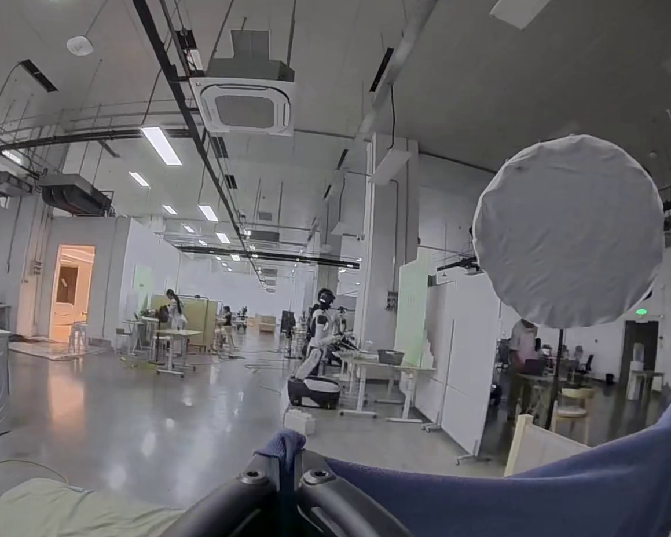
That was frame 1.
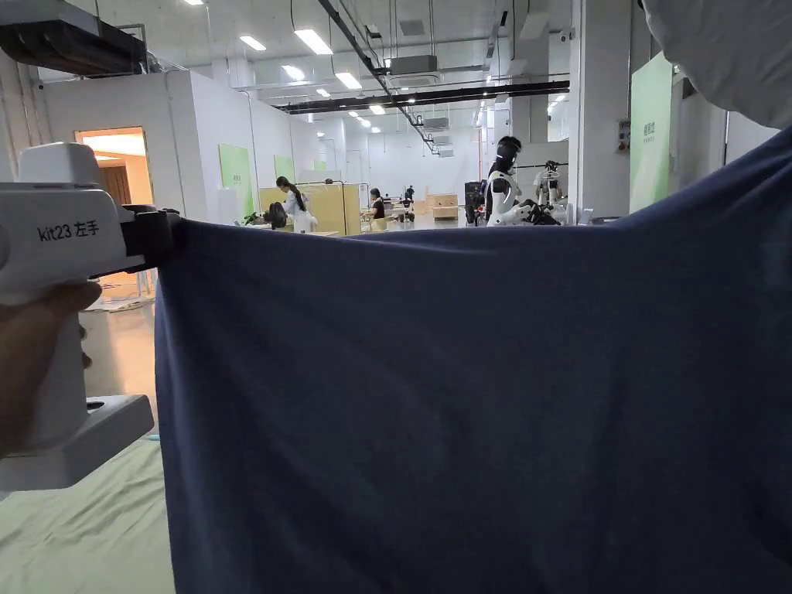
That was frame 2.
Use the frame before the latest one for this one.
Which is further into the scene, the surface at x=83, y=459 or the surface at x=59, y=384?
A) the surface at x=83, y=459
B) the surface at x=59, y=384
B)
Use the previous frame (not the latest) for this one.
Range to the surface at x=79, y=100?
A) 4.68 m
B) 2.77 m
A)
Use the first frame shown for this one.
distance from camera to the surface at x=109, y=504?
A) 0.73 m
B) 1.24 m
A)
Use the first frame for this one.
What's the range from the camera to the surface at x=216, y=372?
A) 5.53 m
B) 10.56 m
A)
